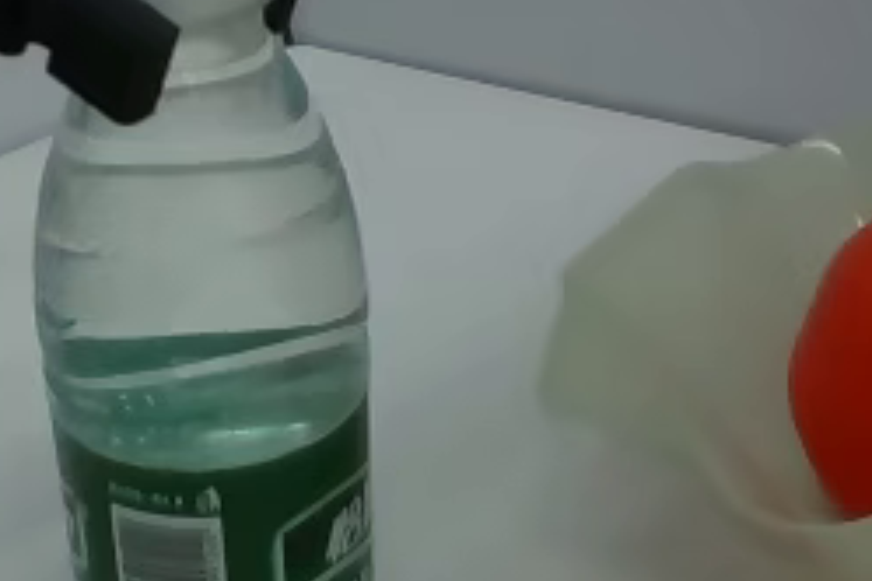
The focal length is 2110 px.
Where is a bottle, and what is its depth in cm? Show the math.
Pixel: (197, 229)
Edge pixels: (45, 342), (367, 332)
Size in the image = √((367 − 45)² + (342 − 332)²) = 322 px
True size ≈ 6.1 cm
Depth = focal length × true size ÷ size in the image = 2110 × 6.1 ÷ 322 = 40.0 cm
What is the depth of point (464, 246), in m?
0.684
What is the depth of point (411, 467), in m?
0.553
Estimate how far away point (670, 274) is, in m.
0.510
